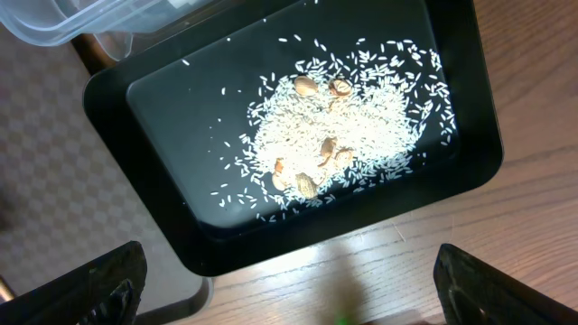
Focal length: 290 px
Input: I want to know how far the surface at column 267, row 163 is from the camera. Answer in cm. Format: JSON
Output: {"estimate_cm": 25.9}
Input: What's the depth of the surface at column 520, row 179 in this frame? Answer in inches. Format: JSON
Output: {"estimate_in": 10.3}
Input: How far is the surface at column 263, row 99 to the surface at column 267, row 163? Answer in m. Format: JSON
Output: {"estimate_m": 0.056}
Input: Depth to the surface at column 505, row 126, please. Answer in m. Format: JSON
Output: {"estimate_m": 0.246}
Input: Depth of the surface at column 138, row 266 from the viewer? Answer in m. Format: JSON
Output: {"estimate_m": 0.092}
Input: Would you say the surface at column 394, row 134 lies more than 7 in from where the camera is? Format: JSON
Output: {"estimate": true}
